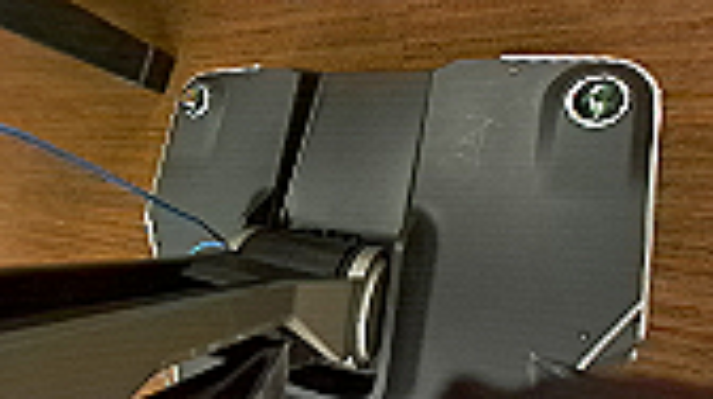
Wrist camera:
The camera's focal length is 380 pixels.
The estimated depth of the spot at pixel column 108, row 358 from the camera is 163 mm.
The nearer to the camera, of the spot at pixel column 451, row 222 and the spot at pixel column 184, row 269, is the spot at pixel column 184, row 269.
Of the two, the spot at pixel column 252, row 341 and the spot at pixel column 290, row 112, the one nearest the camera is the spot at pixel column 252, row 341.
The straight-line distance between the spot at pixel column 541, row 333 and the spot at pixel column 451, row 222 is 138 mm.
The distance between the camera and the spot at pixel column 541, row 333 comes out to 376 mm.
The Euclidean distance from the spot at pixel column 630, row 163 to the spot at pixel column 290, row 112 measures 405 mm.
The distance from the camera to the spot at pixel column 630, row 163 is 371 mm.
